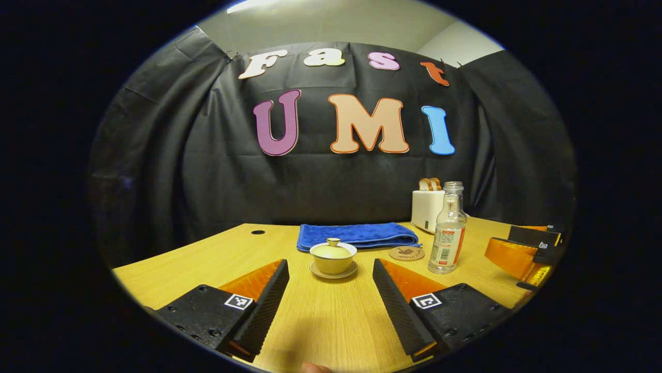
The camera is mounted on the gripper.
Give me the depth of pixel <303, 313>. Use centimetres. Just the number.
15.9
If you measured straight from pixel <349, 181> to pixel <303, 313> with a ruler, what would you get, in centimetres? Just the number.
57.2
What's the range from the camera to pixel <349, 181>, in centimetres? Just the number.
67.0
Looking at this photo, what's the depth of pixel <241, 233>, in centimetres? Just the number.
53.8
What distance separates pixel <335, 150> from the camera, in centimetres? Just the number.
65.4
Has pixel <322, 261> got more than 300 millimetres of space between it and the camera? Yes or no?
No
